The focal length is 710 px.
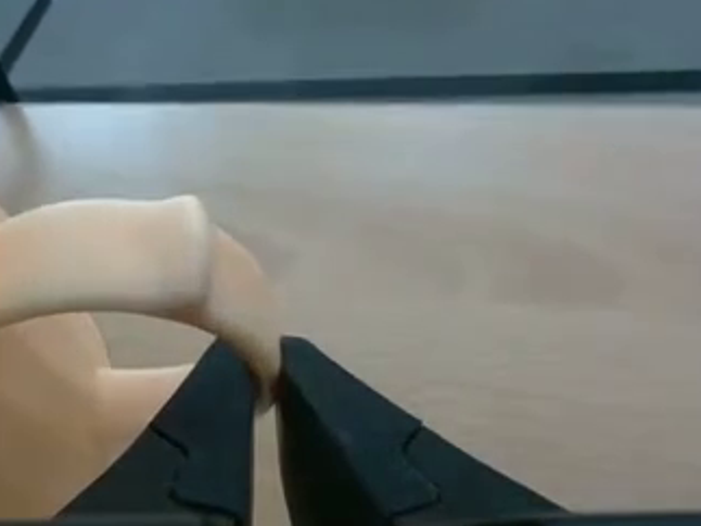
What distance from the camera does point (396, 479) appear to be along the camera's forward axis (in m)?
0.068

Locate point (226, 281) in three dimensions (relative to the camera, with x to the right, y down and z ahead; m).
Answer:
(-0.014, 0.002, 0.081)

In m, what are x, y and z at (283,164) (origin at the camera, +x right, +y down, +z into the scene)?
(-0.024, -0.035, 0.249)

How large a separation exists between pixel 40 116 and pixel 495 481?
264 millimetres

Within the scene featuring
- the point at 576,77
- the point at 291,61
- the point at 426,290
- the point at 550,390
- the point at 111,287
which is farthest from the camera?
the point at 291,61

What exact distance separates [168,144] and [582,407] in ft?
0.539

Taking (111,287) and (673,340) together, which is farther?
(673,340)

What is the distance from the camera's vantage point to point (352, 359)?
0.202m

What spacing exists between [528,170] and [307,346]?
154mm

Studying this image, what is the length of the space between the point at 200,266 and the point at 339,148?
0.594 feet

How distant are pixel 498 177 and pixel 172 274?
17.9 cm

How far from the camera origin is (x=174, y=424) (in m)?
0.073

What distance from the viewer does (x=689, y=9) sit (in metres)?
1.830

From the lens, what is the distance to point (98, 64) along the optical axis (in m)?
1.969

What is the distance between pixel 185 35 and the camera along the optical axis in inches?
78.98

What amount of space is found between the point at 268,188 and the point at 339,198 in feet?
0.083

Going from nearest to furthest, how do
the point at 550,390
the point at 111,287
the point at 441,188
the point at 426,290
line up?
the point at 111,287
the point at 550,390
the point at 426,290
the point at 441,188

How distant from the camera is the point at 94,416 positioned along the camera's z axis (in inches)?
4.75

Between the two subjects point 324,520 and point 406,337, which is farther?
point 406,337

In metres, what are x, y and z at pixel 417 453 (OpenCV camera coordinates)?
(0.006, 0.019, 0.074)

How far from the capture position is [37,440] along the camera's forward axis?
0.098m

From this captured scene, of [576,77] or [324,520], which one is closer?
[324,520]

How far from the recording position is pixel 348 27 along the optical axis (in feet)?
6.357
